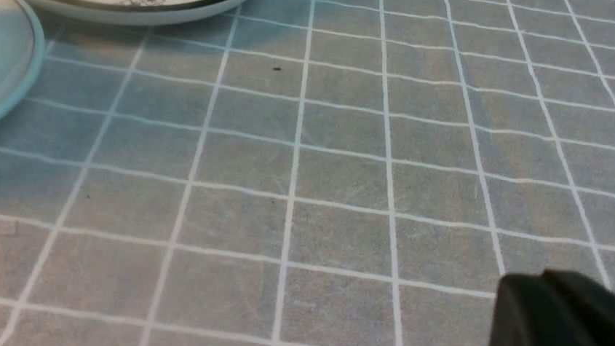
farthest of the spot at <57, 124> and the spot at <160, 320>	the spot at <57, 124>
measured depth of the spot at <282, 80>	0.358 metres
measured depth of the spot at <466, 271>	0.277 metres
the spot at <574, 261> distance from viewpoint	0.291 metres
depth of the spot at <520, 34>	0.432 metres
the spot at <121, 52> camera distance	0.357 metres
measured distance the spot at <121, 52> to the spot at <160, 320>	0.173 metres
